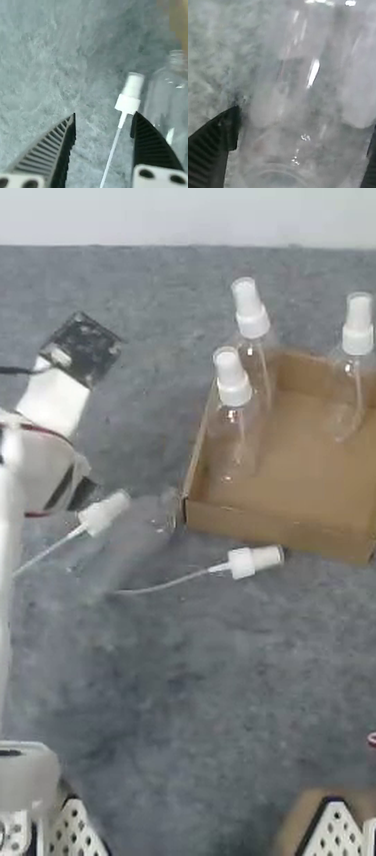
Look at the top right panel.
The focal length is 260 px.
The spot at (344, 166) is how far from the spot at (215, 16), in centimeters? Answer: 11.3 centimeters.
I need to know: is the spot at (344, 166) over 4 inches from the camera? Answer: Yep.
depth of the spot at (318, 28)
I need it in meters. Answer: 0.127 meters.
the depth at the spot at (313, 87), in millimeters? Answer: 139 millimeters.
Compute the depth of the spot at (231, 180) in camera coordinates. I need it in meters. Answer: 0.160 meters.
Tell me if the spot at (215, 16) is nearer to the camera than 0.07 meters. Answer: Nope.
